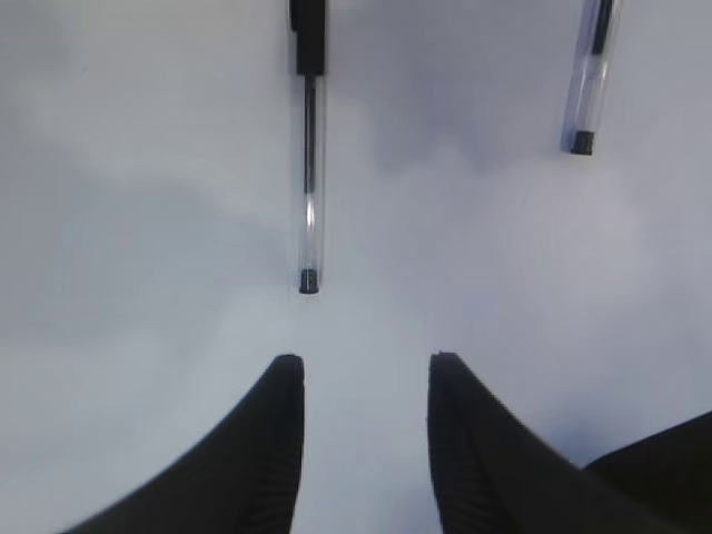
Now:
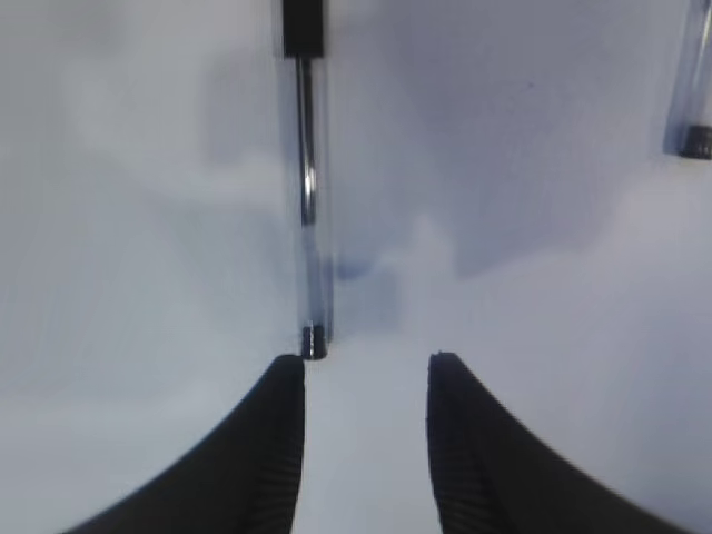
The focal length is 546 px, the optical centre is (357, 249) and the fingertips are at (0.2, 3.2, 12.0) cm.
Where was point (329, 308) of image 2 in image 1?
[321, 256]
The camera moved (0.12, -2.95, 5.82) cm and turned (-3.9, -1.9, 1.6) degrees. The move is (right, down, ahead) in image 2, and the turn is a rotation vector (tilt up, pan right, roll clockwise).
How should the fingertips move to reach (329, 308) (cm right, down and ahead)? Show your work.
In image 1: (321, 256)
Lens distortion: small
Corrected for the turn = (321, 256) rotated by (3.9, 1.9, -1.6) degrees = (339, 220)
Shift in y = 220 − 308 = -88 px
Pixels from centre = 220 − 249 = -29 px
Depth = (focal length × move down − pixels from centre × move ahead) / shift = (546 × (-2.95) − (-29) × 5.82) / (-88) = (-1610.7 − (-168.78)) / (-88) = -1441.92 / (-88) = 16.4 cm
Right of the camera = (x − centre x) × depth / focal length = (329 − 357) × 16.4 / 546 = -0.8 cm
Down from the camera = (y − centre y) × depth / focal length = (308 − 249) × 16.4 / 546 = 1.8 cm
From the fingertips = (right, down, depth) − fingertips = (-0.8, 1.8, 16.4) − (0.2, 3.2, 12.0) = (-1.0, -1.4, 4.4) cm
Between the fingers? no
